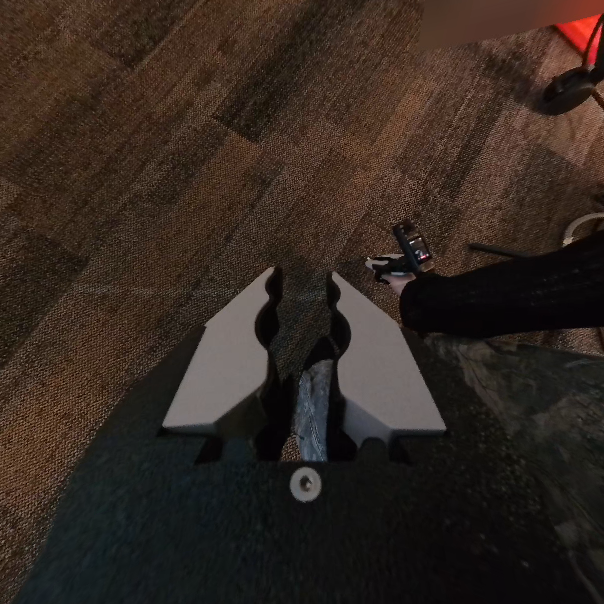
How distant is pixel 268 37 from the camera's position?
30.95 inches

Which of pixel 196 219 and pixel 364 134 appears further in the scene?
pixel 364 134

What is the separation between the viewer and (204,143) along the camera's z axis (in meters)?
0.71

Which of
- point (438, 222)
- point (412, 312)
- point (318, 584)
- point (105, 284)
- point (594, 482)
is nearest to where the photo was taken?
point (318, 584)

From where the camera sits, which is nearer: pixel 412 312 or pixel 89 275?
pixel 412 312

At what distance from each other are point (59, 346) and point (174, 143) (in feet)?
1.89

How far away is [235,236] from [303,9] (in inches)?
30.24

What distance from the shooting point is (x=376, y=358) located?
0.270 ft

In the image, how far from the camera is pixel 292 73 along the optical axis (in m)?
0.77

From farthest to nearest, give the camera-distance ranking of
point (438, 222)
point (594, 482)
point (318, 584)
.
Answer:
point (438, 222) → point (594, 482) → point (318, 584)

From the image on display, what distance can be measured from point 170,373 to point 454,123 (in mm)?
1040

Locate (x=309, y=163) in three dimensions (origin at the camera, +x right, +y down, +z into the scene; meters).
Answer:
(0.020, -0.386, 0.733)

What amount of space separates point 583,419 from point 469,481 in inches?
8.38

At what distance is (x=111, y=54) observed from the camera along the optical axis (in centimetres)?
73.1

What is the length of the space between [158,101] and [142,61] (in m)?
0.14

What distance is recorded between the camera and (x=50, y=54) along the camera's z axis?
0.71 metres

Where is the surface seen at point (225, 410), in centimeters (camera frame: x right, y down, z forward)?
(-1.9, 2.7, 6.7)

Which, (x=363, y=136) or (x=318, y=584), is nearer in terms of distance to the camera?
(x=318, y=584)

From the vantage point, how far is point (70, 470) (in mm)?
567

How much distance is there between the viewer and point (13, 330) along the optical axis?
601mm

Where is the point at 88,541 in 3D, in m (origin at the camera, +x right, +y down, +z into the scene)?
(-0.036, 0.041, 0.045)

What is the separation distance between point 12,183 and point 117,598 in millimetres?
979

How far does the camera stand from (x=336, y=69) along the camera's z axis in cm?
79.0
